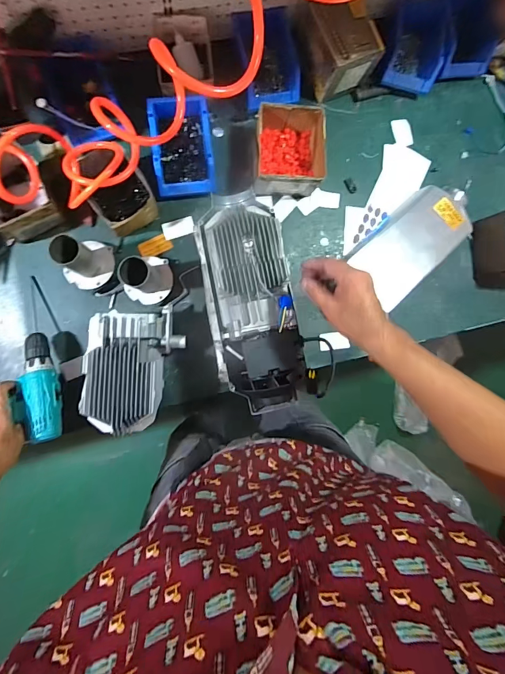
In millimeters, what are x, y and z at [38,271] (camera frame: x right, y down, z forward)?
(-423, -135, 690)

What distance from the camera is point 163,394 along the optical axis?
28.98 inches

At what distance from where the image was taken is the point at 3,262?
683 mm

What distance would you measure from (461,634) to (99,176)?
0.600 m

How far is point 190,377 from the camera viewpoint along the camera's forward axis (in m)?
1.313

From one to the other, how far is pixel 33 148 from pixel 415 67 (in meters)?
0.862

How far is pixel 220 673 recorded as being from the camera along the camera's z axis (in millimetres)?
217

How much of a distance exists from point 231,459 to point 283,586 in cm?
22.5

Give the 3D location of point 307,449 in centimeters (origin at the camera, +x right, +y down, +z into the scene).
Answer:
(7.1, 13.8, 49.3)

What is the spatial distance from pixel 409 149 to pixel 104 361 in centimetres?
78.4

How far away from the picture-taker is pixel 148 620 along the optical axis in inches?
10.45

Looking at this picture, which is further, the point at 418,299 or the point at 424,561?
the point at 418,299

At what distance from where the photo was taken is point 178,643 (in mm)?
237

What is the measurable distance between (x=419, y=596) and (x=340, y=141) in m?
0.807

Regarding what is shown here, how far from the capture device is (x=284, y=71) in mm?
731

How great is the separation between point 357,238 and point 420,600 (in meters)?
0.674

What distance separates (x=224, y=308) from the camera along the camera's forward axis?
59.5cm

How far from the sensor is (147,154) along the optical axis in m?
0.650

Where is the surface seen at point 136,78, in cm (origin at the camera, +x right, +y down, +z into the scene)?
(-24.2, -53.9, 66.9)

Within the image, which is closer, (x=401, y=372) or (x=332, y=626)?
(x=332, y=626)

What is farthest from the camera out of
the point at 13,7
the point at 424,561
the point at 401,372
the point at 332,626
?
the point at 13,7

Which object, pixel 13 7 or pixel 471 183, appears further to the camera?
pixel 471 183

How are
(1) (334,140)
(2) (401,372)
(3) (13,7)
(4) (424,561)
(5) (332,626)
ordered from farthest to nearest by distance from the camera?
(1) (334,140), (3) (13,7), (2) (401,372), (4) (424,561), (5) (332,626)
